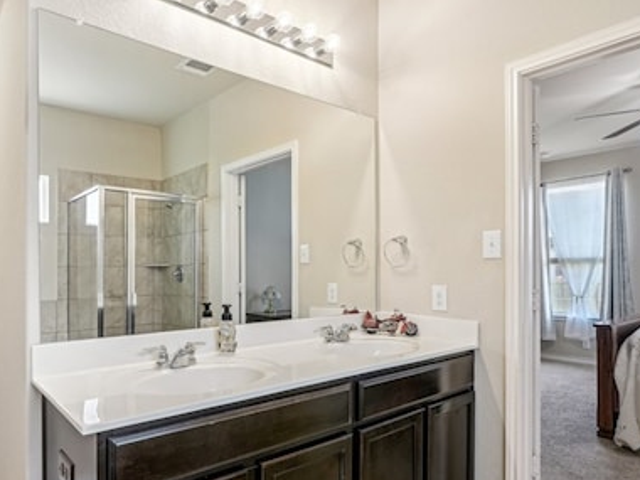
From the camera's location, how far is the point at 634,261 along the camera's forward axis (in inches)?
216

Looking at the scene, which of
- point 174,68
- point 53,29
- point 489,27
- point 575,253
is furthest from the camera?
point 575,253

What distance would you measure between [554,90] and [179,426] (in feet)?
11.8

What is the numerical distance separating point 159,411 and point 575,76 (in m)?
3.43

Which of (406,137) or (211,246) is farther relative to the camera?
(406,137)

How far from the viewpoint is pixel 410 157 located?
2.43 m

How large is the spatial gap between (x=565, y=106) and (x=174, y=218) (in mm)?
3548

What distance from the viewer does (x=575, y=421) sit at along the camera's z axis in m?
3.71

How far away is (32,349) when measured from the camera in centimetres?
140

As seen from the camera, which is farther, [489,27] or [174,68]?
[489,27]

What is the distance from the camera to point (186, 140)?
6.37 ft

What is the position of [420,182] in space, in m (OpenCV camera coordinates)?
(0.48, -0.27, 2.37)

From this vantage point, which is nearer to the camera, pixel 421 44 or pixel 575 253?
pixel 421 44

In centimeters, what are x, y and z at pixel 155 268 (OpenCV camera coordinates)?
(-65, 11, 181)

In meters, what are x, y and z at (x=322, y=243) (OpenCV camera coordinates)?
(0.00, 0.02, 2.42)

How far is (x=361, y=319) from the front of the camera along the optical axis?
8.00 ft

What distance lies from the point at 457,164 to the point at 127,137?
56.5 inches

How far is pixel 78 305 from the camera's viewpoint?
155 centimetres

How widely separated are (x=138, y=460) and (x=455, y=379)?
1.39m

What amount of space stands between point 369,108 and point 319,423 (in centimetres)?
170

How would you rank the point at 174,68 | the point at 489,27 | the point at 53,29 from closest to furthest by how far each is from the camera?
the point at 53,29 → the point at 174,68 → the point at 489,27

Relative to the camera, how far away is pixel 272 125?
2.17m

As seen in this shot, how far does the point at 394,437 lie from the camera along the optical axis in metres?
1.73
